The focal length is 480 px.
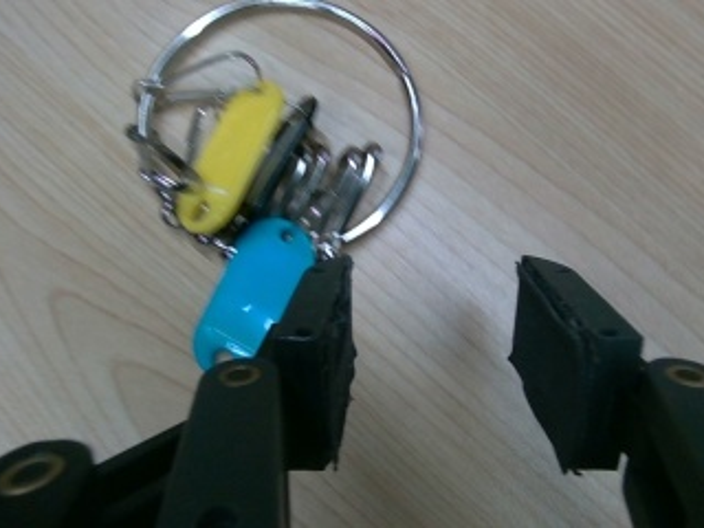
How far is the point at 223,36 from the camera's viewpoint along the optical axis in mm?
158

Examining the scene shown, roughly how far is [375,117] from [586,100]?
6.7cm

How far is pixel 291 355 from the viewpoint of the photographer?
0.072 metres

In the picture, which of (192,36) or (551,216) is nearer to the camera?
(551,216)

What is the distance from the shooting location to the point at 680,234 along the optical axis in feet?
0.439

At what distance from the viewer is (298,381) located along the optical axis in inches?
2.87

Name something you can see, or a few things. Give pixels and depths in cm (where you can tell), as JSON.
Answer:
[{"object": "large ring", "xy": [399, 100]}, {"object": "keys", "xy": [260, 185], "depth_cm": 13.3}]

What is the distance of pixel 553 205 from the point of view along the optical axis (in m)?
0.139

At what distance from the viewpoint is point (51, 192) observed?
0.151m

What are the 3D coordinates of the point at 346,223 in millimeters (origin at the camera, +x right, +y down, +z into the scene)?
(-1, -12, 140)

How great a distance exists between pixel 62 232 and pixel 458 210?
11.7cm

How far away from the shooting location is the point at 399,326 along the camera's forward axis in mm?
136

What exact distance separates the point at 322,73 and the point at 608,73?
9.1 centimetres

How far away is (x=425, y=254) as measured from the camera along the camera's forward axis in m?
0.139

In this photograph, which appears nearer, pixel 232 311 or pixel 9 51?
pixel 232 311

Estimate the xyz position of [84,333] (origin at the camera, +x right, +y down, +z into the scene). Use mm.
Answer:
(-75, 20, 141)

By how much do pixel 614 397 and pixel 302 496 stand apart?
9.1 cm

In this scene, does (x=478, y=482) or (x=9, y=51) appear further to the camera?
(x=9, y=51)
